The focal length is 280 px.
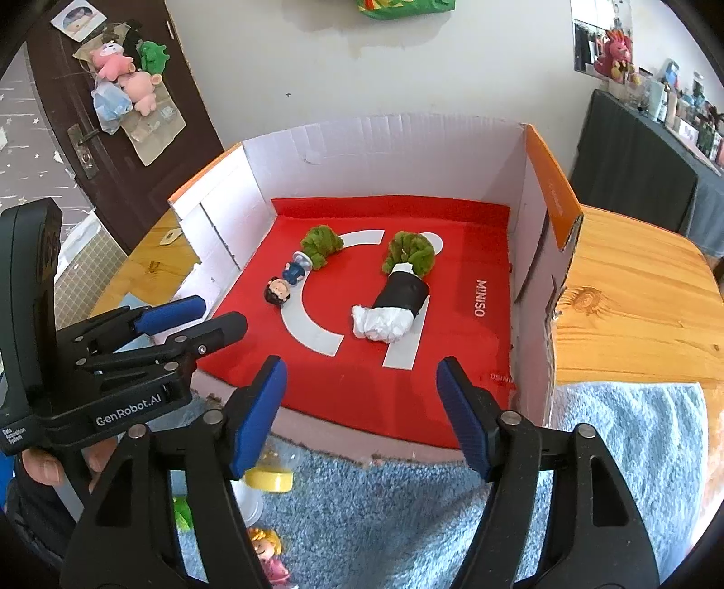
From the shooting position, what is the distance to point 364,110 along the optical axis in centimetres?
101.3

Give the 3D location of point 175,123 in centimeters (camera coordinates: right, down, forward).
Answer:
(-90.5, -81.6, 96.7)

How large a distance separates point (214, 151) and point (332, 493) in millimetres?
1669

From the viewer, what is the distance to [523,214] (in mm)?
191

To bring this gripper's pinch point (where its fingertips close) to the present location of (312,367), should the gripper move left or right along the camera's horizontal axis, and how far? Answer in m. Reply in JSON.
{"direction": "left", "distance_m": 0.034}

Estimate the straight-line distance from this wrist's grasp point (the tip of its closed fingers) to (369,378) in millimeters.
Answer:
51

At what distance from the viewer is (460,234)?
241 mm

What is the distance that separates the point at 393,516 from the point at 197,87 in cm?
174.8

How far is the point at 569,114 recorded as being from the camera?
2.322 ft

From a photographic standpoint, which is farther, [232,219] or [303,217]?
[303,217]

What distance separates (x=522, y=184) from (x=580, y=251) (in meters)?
0.10

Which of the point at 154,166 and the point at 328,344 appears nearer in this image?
the point at 328,344

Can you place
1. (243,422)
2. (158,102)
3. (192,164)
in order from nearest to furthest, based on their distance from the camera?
(243,422) → (158,102) → (192,164)

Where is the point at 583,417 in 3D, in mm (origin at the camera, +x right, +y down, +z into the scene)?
(135, 77, 115)

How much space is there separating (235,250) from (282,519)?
0.25 meters

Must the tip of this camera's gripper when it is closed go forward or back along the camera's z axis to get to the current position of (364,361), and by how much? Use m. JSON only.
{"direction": "forward", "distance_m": 0.057}

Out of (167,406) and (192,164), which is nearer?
(167,406)

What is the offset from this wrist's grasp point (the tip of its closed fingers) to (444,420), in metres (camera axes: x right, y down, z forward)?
(0.048, 0.039, 0.015)

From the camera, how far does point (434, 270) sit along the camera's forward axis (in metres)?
0.22

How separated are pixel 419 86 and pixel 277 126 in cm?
70.6

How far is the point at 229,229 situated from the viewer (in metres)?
0.26

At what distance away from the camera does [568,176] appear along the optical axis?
92.2 cm

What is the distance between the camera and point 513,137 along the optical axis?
0.17 m

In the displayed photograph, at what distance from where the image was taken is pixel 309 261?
0.792 feet

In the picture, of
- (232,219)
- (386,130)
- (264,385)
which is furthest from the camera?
(232,219)

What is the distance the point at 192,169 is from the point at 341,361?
4.822 ft

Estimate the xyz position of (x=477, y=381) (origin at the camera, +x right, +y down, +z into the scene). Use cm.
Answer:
(7.2, 5.7, 15.5)
